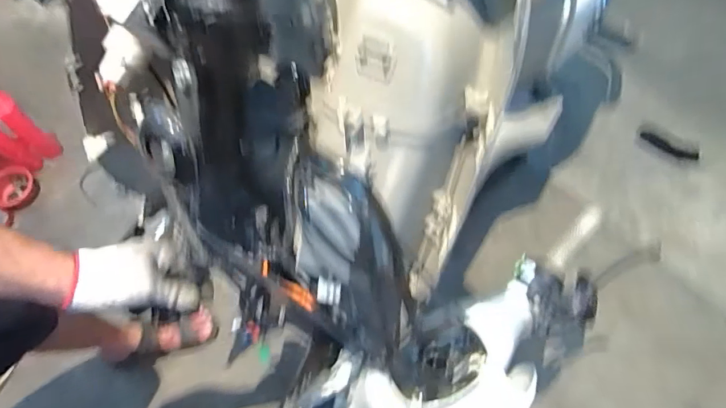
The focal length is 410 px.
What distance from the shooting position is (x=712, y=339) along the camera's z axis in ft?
3.40

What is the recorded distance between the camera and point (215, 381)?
40.11 inches

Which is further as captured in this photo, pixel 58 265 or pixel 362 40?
pixel 58 265

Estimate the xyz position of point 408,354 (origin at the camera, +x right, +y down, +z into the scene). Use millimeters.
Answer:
(52, 174, 480)

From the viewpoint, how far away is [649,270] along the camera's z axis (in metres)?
1.15

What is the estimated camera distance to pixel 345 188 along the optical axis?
0.30m

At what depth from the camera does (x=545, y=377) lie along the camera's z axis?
1.00 metres

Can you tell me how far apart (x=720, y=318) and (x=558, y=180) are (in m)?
0.54

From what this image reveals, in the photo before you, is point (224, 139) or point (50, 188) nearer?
point (224, 139)

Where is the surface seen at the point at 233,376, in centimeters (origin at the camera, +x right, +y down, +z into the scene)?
(-31.8, 42.5, 101.9)

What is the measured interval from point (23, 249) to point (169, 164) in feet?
0.59

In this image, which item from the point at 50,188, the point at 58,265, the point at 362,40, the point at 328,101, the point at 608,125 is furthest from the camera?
the point at 608,125

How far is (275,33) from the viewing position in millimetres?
391

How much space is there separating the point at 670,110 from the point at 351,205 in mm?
1759

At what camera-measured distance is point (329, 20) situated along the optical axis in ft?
1.22

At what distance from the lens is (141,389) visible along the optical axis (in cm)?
104.1

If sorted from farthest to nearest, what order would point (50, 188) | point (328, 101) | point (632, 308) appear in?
point (50, 188), point (632, 308), point (328, 101)

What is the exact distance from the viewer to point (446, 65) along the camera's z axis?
0.948ft

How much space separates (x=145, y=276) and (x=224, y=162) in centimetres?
15.3

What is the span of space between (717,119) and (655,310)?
90.1 centimetres

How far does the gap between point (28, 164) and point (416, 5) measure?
1429 mm

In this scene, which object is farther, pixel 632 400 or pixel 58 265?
pixel 632 400

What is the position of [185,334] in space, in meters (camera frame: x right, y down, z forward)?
(-0.453, 0.332, 1.059)
